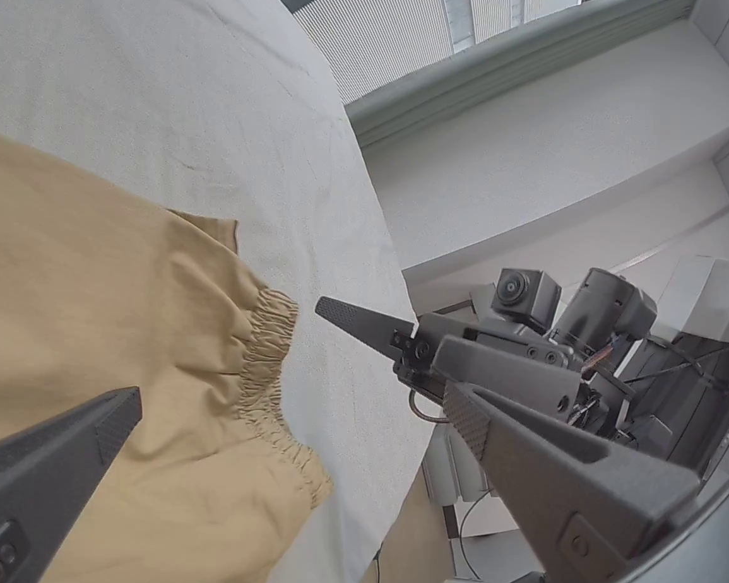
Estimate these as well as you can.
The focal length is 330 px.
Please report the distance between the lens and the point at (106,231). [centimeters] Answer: 11.9 centimeters
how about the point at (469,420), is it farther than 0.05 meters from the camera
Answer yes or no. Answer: yes
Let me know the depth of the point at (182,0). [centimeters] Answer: 25.9 centimeters
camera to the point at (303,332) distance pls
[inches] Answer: 13.1 inches
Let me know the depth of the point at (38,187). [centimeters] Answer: 8.8 centimeters
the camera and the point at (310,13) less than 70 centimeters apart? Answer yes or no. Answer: no
